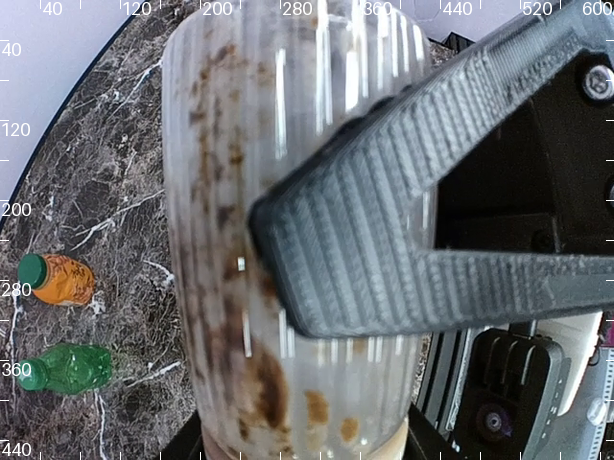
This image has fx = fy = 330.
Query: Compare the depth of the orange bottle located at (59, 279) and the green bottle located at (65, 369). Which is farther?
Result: orange bottle
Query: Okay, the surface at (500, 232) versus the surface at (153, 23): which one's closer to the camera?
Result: surface at (500, 232)
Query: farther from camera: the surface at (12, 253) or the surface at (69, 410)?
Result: surface at (12, 253)
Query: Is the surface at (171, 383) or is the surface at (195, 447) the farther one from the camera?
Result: surface at (171, 383)
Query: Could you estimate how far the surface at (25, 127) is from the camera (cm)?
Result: 41.9
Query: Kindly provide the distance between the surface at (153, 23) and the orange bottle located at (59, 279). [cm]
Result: 55.4
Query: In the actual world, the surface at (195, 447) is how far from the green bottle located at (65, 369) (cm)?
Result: 30.1
